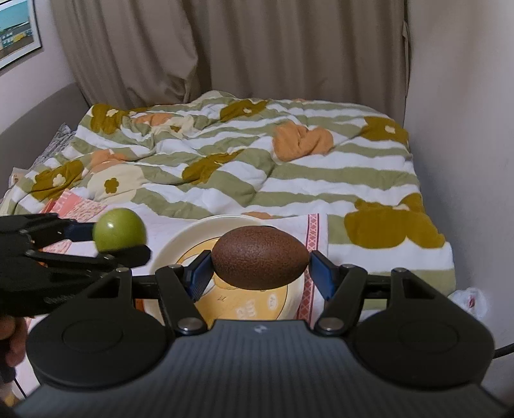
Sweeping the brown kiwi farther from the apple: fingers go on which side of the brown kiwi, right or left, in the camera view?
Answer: left
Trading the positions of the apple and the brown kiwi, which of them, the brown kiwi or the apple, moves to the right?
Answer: the apple
